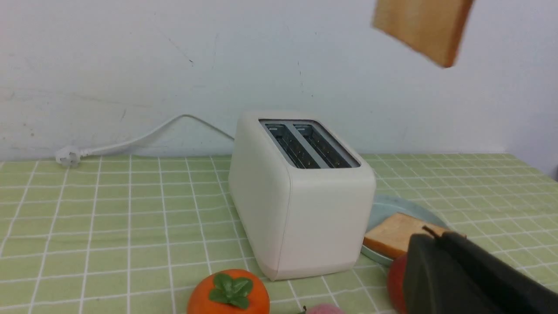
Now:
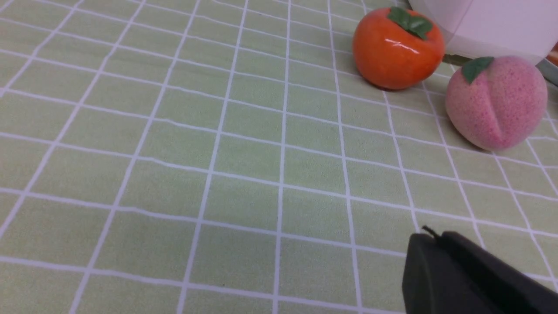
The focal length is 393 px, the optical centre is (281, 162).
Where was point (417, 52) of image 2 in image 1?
out of view
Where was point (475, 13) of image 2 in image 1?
[287, 253]
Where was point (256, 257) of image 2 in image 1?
out of view
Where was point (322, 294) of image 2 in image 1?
out of view
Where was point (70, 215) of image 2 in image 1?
out of view
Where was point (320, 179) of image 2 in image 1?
out of view
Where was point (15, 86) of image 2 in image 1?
out of view
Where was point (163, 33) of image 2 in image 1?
out of view
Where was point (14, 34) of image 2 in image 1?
out of view
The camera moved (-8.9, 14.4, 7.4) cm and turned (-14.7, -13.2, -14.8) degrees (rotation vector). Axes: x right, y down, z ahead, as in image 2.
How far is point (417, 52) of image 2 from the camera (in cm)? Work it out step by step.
In image 1: out of view, so can't triangulate
Depth by eye ≈ 33.2 cm
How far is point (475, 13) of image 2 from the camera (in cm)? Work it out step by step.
In image 1: (287, 253)
Lens distortion: small
Without the rotation = (287, 253) rotated by (14.7, 13.2, 14.8) degrees = (367, 163)
Shift in y = 163 − 13 = 150 px
Pixels from centre = 163 − 162 = 1 px
Depth = (focal length × move down − pixels from centre × move ahead) / shift = (393 × 14.4 − 1 × 7.4) / 150 = (5659.2 − 7.4) / 150 = 5651.8 / 150 = 37.7 cm
